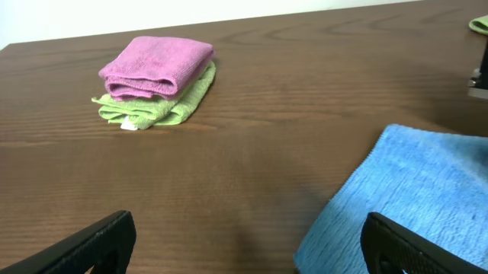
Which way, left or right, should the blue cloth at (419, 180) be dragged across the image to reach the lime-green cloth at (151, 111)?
left

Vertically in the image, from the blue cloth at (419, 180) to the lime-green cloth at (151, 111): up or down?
up

